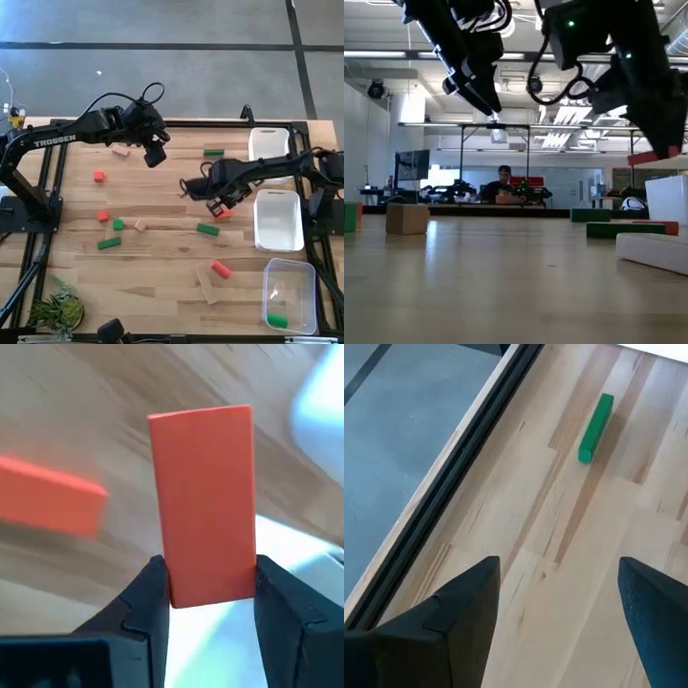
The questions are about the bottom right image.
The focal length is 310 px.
<question>How much should the claw move across and up or down to aim at the green bar @ (x=596, y=427) (centimetres)?</question>
<answer>5.3 cm right, then 3.4 cm up</answer>
<question>Work out how far the green bar @ (x=596, y=427) is from the camera's viewpoint. I need it in centimetres.</question>
<answer>About 32.9 cm</answer>
